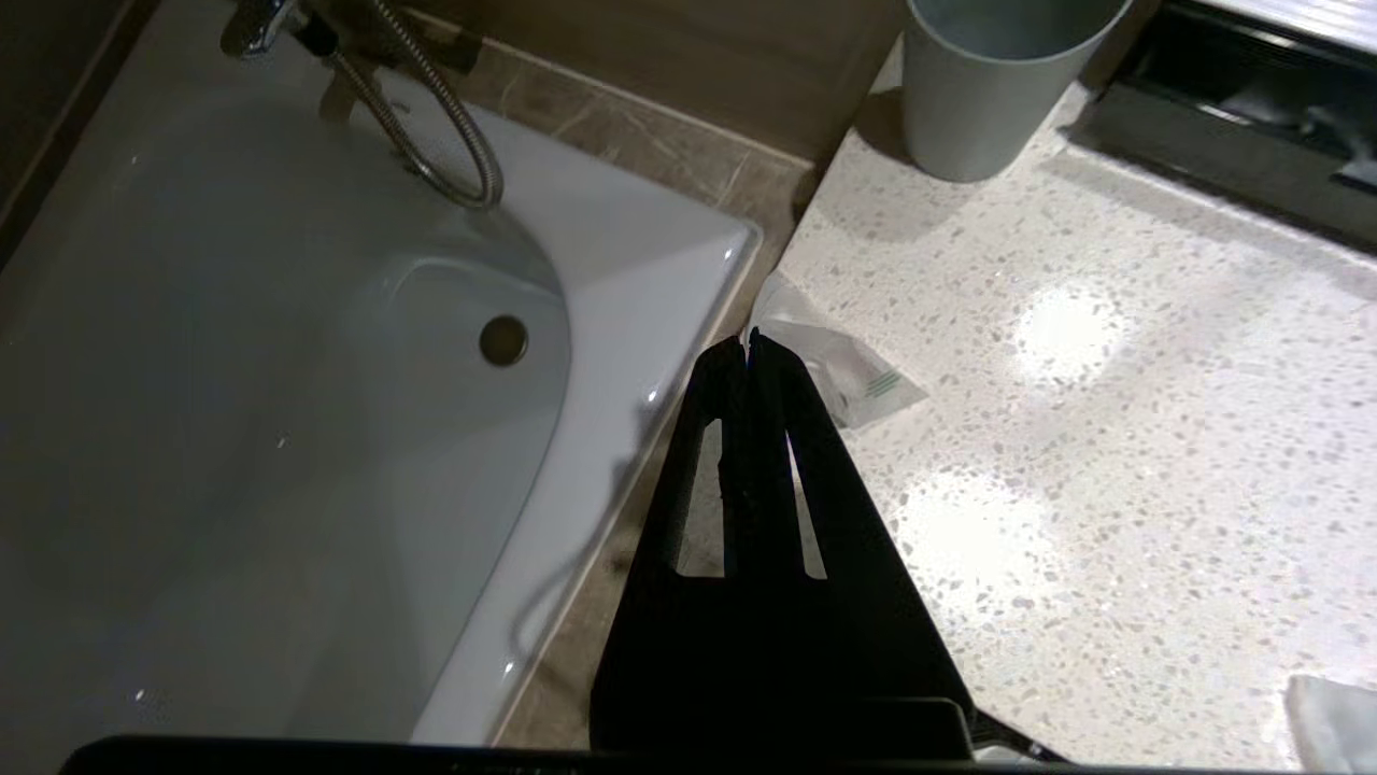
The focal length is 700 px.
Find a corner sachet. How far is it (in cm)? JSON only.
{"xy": [860, 376], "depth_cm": 30.6}
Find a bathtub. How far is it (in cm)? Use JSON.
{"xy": [270, 430], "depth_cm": 108.5}
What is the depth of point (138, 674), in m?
0.936
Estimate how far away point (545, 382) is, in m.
1.025
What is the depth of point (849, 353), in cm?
30.5
